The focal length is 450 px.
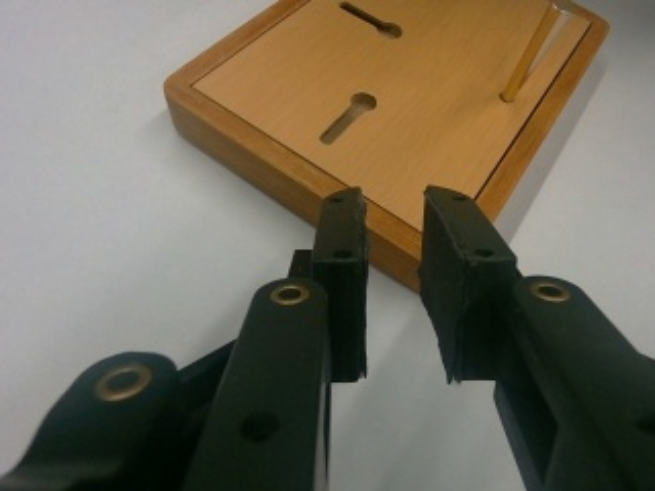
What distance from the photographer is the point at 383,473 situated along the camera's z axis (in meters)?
0.12

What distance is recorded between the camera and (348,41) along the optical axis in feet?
0.59

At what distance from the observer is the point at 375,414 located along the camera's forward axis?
13.0 cm

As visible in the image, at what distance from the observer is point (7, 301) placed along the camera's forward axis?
0.458 ft

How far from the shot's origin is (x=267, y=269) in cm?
15.1

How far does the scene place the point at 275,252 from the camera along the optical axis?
6.07 inches

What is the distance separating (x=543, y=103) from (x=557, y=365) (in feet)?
0.48

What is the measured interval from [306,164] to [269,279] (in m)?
0.04

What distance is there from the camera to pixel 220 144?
16.0cm

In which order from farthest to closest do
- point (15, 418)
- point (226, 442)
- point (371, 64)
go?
point (371, 64) → point (15, 418) → point (226, 442)

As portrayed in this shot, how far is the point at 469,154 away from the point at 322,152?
5.3 centimetres

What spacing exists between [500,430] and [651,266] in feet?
0.31

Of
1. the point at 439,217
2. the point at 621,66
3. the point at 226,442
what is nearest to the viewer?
the point at 226,442

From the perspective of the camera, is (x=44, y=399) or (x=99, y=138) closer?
(x=44, y=399)

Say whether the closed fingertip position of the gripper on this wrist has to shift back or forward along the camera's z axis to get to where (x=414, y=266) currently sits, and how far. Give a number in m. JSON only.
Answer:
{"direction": "forward", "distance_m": 0.032}

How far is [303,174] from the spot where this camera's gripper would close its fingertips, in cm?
4.9

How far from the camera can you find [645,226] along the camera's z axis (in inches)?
6.79

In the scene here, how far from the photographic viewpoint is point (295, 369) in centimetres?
6.1

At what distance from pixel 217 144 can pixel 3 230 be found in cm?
7.3

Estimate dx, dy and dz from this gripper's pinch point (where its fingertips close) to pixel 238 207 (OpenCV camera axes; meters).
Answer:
(-0.045, -0.009, 0.055)

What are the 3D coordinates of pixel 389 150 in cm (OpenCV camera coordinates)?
(2.2, -3.3, 15.4)

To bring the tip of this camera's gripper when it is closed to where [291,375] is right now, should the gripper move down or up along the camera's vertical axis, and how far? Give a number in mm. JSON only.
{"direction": "down", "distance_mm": 22}

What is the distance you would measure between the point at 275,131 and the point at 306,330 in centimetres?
10.1

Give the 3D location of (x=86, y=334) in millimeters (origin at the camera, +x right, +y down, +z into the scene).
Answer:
(-70, 26, 137)

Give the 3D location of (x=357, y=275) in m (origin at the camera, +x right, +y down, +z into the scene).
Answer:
(0.006, 0.005, 0.081)
